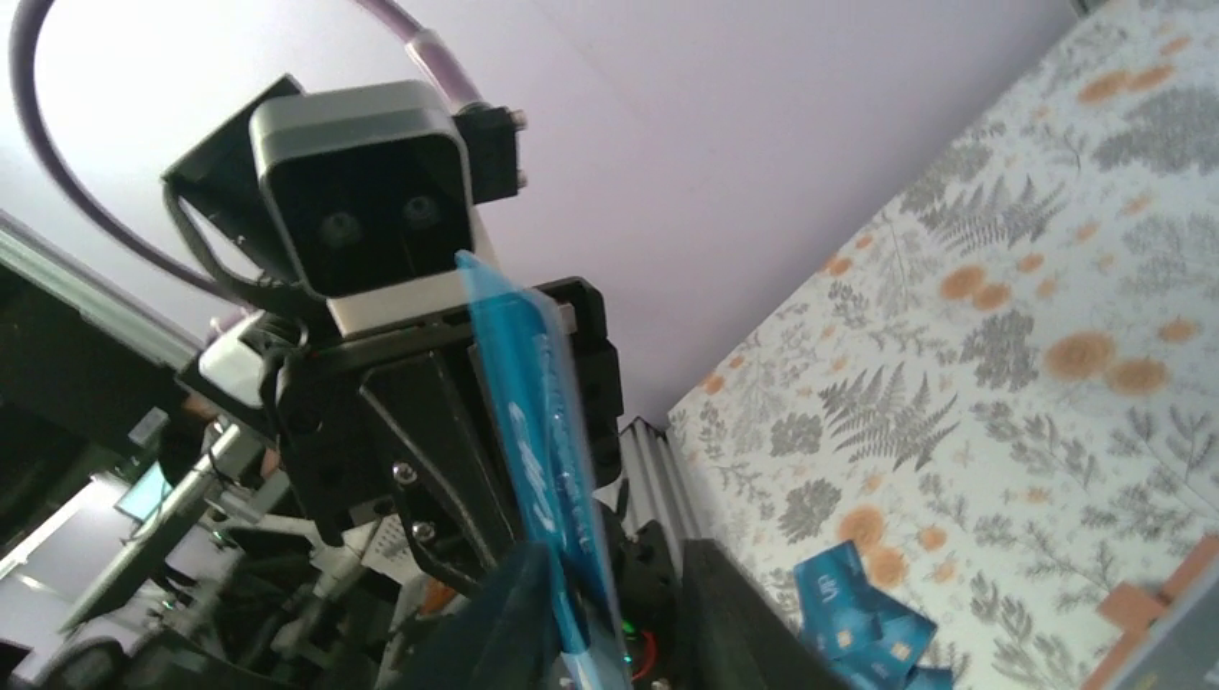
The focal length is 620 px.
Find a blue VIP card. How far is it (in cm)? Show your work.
Pixel: (831, 581)
Edges: (815, 556), (851, 650)
Size in pixels = √((851 − 815)² + (650 − 556)²) = 101 px
Actual size ≈ 7.5 cm
Depth = focal length × actual size ÷ size in pixels = 620 × 7.5 ÷ 101 = 46.0 cm
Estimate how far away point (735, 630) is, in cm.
6.1
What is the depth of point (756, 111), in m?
0.71
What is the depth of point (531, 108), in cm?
68.1
